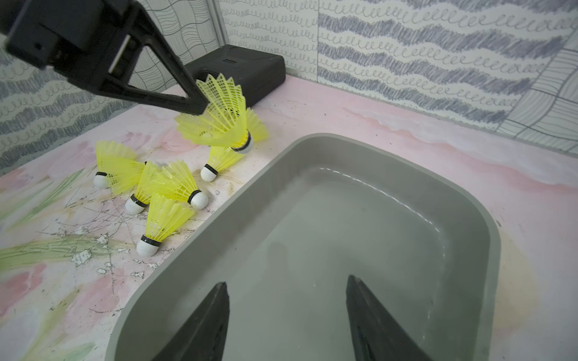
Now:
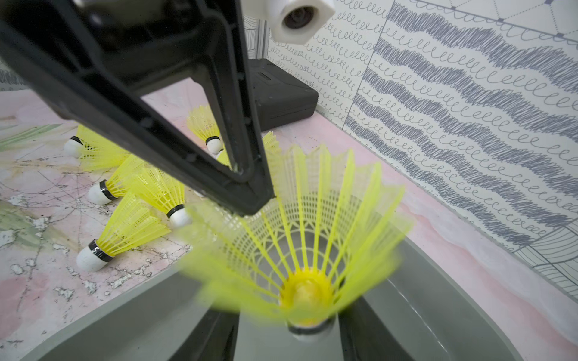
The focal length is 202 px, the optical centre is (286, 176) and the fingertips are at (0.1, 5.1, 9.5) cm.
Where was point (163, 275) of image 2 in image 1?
[205, 224]
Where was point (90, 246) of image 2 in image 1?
[142, 239]
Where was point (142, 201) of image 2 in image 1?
[165, 197]
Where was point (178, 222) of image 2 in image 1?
[197, 204]
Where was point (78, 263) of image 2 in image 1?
[139, 252]
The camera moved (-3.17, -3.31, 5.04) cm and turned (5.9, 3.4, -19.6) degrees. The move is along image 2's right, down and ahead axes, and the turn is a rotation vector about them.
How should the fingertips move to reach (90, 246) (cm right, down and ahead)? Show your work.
In image 1: (142, 239)
Lens distortion: small
With the camera's turn undone = (142, 239) rotated by (-5.9, -3.4, 19.6) degrees = (101, 207)
Parallax in y = 207 - 246 = -39 px
Pixels from centre = 207 - 176 = 31 px
Depth = (focal length · move down - pixels from centre · move ahead) / parallax = (202 · (-3.31) - 31 · 5.04) / (-39) = (-668.62 - 156.24) / (-39) = -824.86 / (-39) = 21.2 cm
Right of the camera ≈ -20.6 cm
Down from the camera ≈ 6.8 cm
From the fingertips = (right, down, depth) - fingertips = (-20.6, 6.8, 21.2) - (0.1, 5.1, 9.5) = (-20.7, 1.7, 11.7) cm
Would closing now pinch that exact spot? no
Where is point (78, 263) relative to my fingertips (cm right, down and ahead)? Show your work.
In image 1: (139, 252)
Lens distortion: small
With the camera's turn undone = (139, 252) rotated by (-5.9, -3.4, 19.6) degrees = (92, 219)
Parallax in y = 219 - 263 = -44 px
Pixels from centre = 219 - 176 = 43 px
Depth = (focal length · move down - pixels from centre · move ahead) / parallax = (202 · (-3.31) - 43 · 5.04) / (-44) = (-668.62 - 216.72) / (-44) = -885.34 / (-44) = 20.1 cm
Right of the camera ≈ -20.7 cm
Down from the camera ≈ 8.1 cm
From the fingertips = (right, down, depth) - fingertips = (-20.7, 8.1, 20.1) - (0.1, 5.1, 9.5) = (-20.8, 3.0, 10.6) cm
Would closing now pinch that exact spot? no
